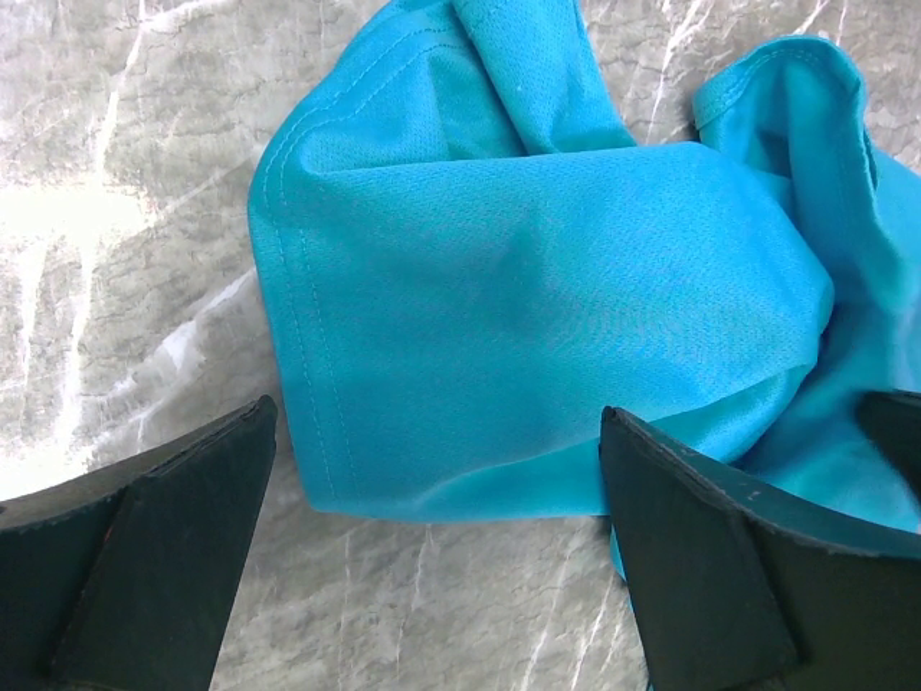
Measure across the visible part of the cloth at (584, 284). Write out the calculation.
Real size ≈ 18.1 cm
Edge pixels: (581, 513), (589, 45)
Apparent size = √((589 − 581)² + (513 − 45)²) = 468 px
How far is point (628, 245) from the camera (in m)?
0.180
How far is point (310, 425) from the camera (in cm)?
18.5
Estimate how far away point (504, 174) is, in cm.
17.4
